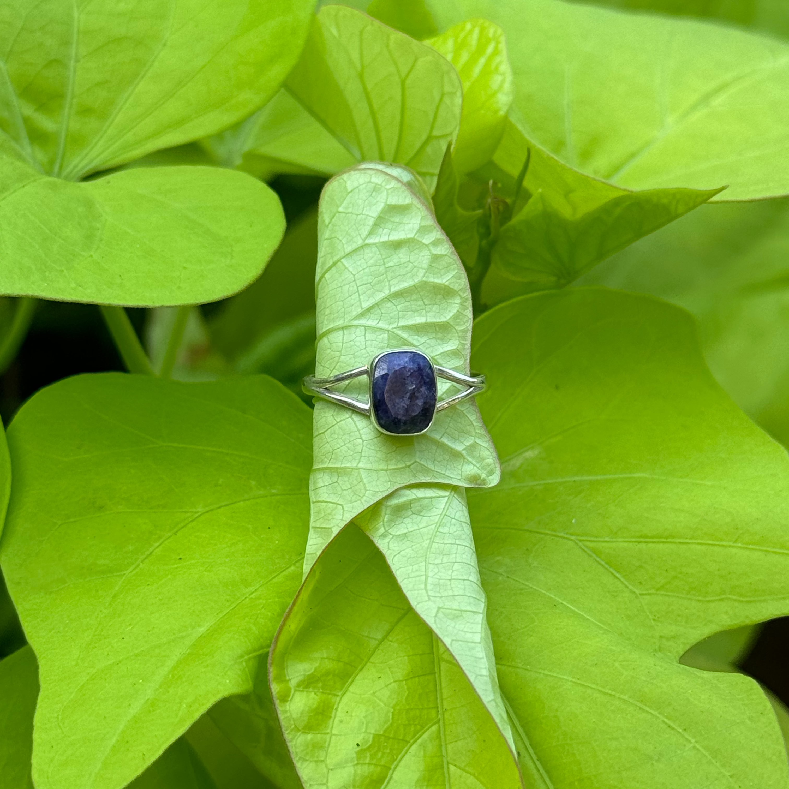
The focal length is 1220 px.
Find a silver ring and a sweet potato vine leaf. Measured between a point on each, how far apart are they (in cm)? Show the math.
Silver ring: at (398, 390), depth ≈ 13.2 cm
Sweet potato vine leaf: at (368, 465), depth ≈ 13.5 cm
Offset across the image ≈ 0.9 cm
Depth offset = 13.5 - 13.2 = 0.3 cm
Straight-line distance = √(offset across the image² + depth offset²) = √(0.9² + 0.3²) = 0.9 cm
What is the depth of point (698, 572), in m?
0.147
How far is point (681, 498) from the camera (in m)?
0.152
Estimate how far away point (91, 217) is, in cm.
14.6
